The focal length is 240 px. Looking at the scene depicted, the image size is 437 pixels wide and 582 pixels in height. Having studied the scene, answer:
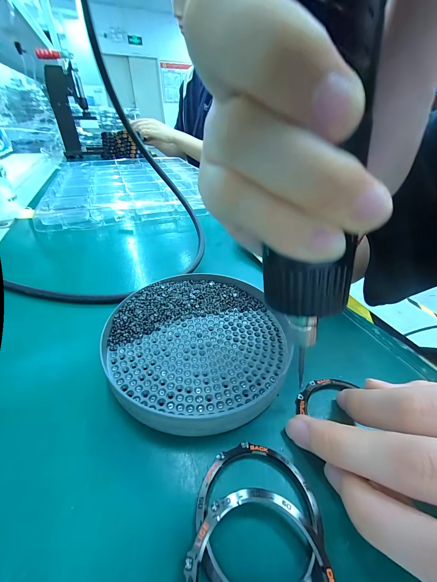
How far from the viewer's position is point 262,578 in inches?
3.08

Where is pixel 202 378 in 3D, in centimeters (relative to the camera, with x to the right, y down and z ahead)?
(-0.9, 4.9, 13.0)

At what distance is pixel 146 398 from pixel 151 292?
0.08 metres

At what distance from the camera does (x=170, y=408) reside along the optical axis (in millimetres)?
116

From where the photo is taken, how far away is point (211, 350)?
0.15 metres

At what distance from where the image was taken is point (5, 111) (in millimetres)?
1528

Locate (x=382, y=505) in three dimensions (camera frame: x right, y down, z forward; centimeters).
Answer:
(5.2, 6.9, 7.6)

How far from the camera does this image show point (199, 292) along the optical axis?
18.3cm

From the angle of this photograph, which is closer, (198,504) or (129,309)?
(198,504)

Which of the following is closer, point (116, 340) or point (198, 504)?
point (198, 504)

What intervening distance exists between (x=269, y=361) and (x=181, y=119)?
1309 mm

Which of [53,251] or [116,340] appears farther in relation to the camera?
[53,251]

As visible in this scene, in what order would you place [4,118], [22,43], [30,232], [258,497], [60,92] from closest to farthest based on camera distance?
[258,497] → [30,232] → [60,92] → [22,43] → [4,118]

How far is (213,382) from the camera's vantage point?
0.13 meters

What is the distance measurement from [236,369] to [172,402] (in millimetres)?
39

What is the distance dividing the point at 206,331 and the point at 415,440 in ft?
0.36

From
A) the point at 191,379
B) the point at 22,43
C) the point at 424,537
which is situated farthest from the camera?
the point at 22,43

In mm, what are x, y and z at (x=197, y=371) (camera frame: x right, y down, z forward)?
(-12, 46, 133)

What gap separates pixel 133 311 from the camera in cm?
16.0

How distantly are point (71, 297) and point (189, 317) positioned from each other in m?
0.10

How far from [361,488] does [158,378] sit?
0.10 m

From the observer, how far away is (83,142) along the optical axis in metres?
1.02

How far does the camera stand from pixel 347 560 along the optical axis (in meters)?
0.08
